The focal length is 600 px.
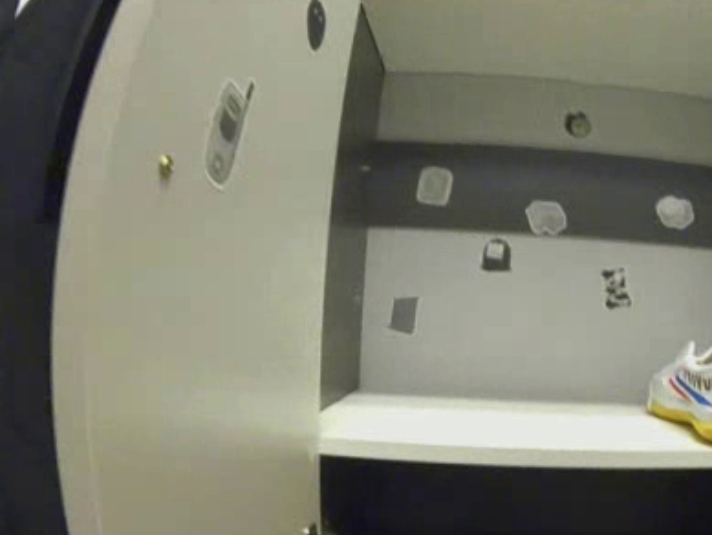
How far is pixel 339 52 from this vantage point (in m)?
0.435

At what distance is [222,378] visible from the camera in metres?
0.261

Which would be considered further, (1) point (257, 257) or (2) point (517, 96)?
(2) point (517, 96)

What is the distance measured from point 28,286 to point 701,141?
108.9 centimetres

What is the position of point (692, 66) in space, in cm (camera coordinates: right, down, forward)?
(37.6, -28.7, 57.5)

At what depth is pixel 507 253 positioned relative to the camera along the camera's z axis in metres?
0.690

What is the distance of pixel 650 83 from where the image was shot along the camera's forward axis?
25.62 inches

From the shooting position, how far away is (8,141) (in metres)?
0.908

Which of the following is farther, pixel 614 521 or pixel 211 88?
pixel 614 521

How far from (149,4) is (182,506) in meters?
0.211

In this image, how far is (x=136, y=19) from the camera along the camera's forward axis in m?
0.178

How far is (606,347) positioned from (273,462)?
0.496 m

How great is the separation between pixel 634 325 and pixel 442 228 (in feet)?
0.905

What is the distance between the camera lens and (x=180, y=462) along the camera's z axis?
0.699 feet

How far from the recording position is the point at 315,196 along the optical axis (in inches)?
16.14

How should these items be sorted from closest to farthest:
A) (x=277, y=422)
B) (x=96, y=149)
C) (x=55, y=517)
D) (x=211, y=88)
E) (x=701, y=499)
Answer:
(x=96, y=149), (x=211, y=88), (x=277, y=422), (x=701, y=499), (x=55, y=517)

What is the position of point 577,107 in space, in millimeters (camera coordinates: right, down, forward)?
(269, -240, 685)

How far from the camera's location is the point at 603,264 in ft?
2.199

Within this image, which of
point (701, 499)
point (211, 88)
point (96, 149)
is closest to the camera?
point (96, 149)

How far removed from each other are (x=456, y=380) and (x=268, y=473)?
420 millimetres

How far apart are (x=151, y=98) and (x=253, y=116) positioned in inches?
4.00

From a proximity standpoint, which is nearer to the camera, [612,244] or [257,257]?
[257,257]

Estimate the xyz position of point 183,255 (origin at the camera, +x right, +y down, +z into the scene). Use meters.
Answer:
(-0.068, -0.007, 0.225)
